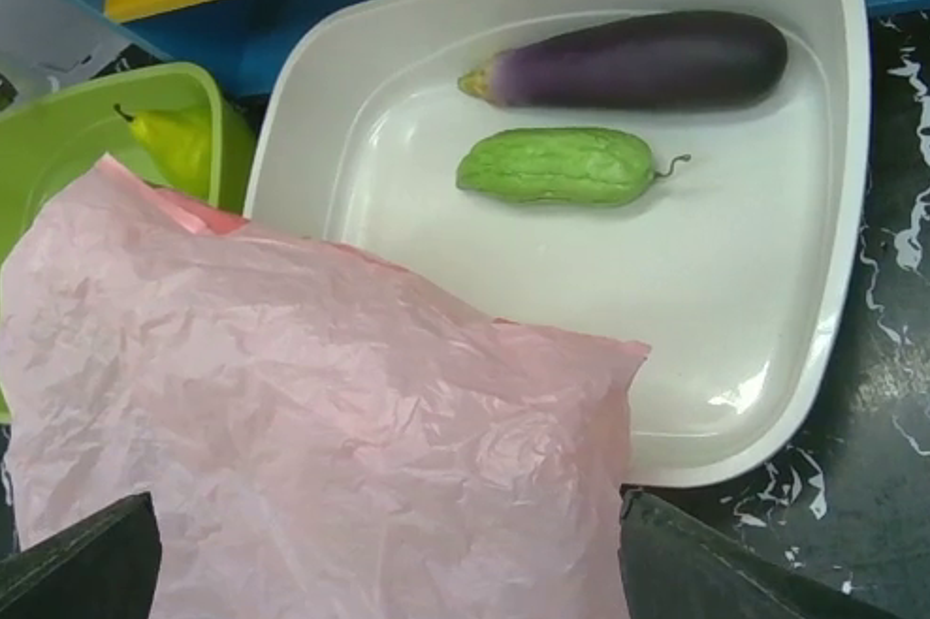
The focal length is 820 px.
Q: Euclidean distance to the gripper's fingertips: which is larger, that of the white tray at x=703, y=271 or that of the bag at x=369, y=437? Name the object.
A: the white tray
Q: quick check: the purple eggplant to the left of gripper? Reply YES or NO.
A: NO
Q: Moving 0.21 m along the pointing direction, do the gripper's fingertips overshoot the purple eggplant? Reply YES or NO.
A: NO
